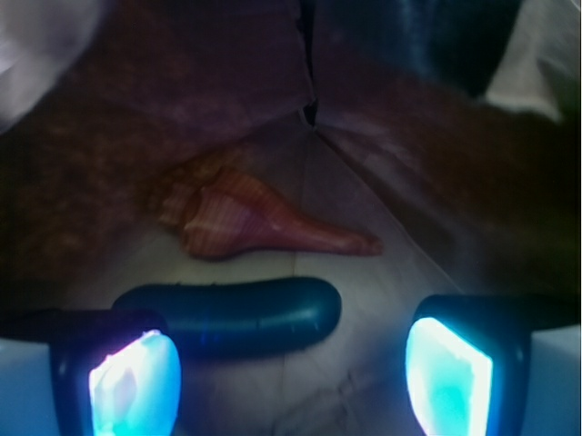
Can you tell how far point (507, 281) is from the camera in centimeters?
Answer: 10.2 cm.
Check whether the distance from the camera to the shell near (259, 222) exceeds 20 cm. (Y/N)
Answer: N.
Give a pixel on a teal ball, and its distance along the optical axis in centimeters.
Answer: Teal ball not visible.
